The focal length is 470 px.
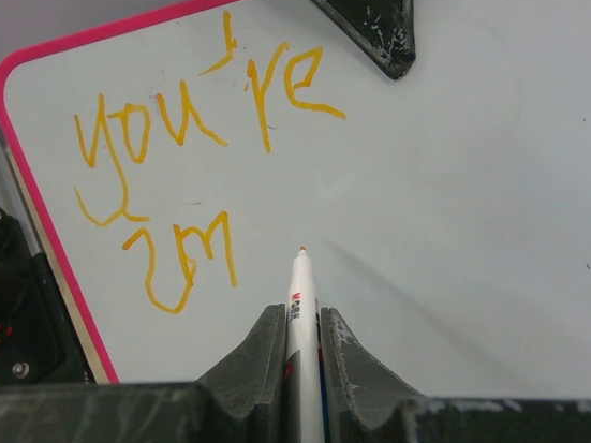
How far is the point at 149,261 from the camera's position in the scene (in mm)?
237

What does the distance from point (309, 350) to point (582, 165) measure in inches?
5.71

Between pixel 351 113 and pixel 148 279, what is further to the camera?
pixel 148 279

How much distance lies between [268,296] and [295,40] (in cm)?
11.8

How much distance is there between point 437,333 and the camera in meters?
0.217

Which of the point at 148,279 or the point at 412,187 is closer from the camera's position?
the point at 412,187

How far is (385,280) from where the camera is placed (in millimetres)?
215

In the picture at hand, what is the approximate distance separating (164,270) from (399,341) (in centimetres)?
12.2

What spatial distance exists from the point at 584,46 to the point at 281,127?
0.122 metres

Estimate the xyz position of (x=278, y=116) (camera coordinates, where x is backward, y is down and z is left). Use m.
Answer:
(-0.203, -0.045, 0.007)

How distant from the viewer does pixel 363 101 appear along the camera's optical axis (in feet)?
0.639

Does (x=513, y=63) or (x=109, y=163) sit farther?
(x=109, y=163)

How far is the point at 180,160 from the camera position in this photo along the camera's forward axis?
0.217 m

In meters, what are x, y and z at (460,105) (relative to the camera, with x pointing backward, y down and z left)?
(-0.188, -0.047, -0.067)

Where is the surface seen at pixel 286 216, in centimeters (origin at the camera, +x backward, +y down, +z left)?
(-21.6, -0.2, 0.4)

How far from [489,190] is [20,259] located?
446 mm

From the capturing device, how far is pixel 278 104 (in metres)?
0.202

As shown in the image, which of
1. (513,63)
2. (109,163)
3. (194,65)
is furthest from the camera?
(109,163)

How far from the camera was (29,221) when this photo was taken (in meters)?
0.499

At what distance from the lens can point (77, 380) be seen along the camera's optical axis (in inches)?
15.16

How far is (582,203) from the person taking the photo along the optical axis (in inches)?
7.49

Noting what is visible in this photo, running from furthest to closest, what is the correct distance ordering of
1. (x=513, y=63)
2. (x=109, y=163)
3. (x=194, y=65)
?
1. (x=109, y=163)
2. (x=194, y=65)
3. (x=513, y=63)

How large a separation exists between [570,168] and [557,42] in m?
0.050
